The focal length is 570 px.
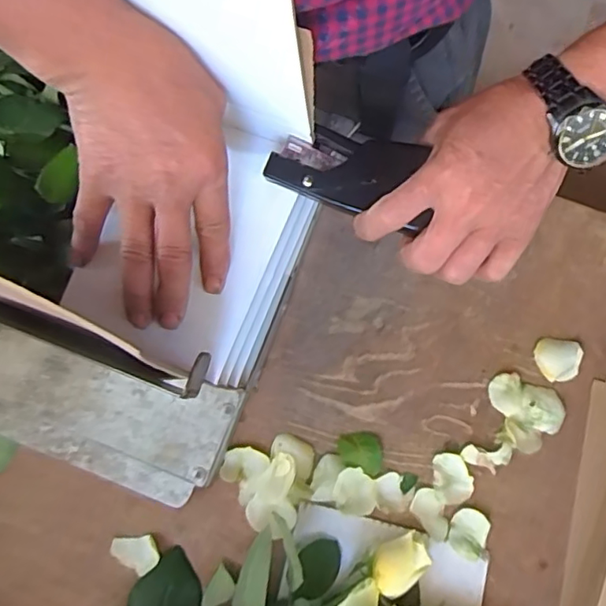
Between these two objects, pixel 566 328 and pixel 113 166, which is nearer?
pixel 113 166

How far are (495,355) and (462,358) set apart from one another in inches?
1.11

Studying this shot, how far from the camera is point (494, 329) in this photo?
490mm

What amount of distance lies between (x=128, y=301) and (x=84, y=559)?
24.8 cm

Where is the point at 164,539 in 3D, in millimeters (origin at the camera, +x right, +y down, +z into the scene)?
(-111, 190, 484)

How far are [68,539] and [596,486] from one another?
43.3 centimetres

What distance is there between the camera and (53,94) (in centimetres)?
43.1

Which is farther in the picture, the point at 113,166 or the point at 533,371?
the point at 533,371

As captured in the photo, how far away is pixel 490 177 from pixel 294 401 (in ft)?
0.86

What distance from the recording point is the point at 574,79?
1.000 feet

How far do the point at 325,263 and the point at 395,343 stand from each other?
9.5 centimetres

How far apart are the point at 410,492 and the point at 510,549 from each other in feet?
0.29

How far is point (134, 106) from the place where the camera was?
0.30 metres

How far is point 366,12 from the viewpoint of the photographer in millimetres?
289

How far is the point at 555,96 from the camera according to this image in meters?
0.31

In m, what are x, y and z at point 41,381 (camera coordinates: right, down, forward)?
(-0.217, 0.064, 0.490)

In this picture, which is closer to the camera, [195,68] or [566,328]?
[195,68]

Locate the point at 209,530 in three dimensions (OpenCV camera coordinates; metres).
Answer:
(-0.075, 0.184, 0.482)

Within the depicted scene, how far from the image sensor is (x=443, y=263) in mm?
348

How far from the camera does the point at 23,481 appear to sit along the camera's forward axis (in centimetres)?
50.5

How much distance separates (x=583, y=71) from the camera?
307 millimetres
